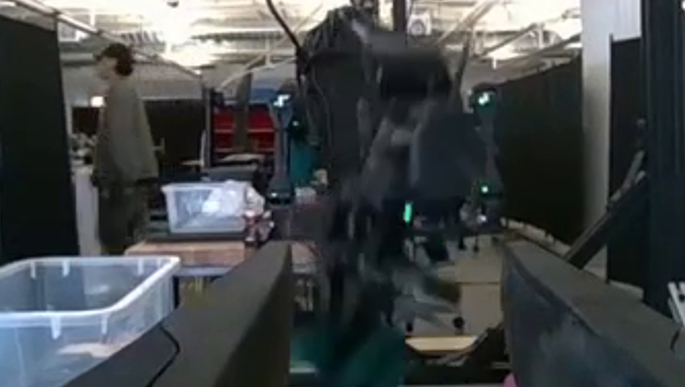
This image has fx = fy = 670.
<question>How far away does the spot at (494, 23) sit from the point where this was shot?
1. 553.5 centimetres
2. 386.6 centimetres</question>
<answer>1. 553.5 centimetres</answer>
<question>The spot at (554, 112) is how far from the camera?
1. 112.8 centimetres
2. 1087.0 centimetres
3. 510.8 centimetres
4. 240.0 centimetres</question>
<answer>3. 510.8 centimetres</answer>
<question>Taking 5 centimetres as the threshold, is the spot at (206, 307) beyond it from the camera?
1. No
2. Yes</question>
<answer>2. Yes</answer>
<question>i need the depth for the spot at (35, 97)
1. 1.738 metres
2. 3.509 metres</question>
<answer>2. 3.509 metres</answer>
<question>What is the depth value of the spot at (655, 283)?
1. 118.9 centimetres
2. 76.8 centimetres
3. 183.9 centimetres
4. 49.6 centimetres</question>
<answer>2. 76.8 centimetres</answer>
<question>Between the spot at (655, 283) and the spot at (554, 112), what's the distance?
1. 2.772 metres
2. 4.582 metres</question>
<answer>2. 4.582 metres</answer>
